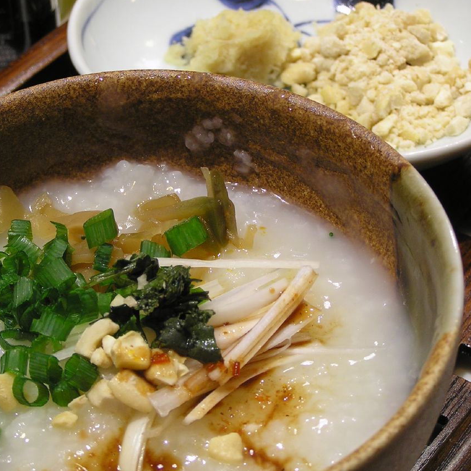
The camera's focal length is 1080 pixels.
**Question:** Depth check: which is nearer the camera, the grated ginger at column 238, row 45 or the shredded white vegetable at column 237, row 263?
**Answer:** the shredded white vegetable

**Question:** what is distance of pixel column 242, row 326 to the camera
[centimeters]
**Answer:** roughly 23.7 cm

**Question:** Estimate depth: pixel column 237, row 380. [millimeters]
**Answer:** roughly 235 mm

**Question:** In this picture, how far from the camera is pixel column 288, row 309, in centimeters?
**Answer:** roughly 24.0 cm

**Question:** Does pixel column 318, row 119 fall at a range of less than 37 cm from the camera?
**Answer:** yep

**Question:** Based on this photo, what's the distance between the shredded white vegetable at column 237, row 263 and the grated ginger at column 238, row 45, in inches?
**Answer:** roughly 4.5 in

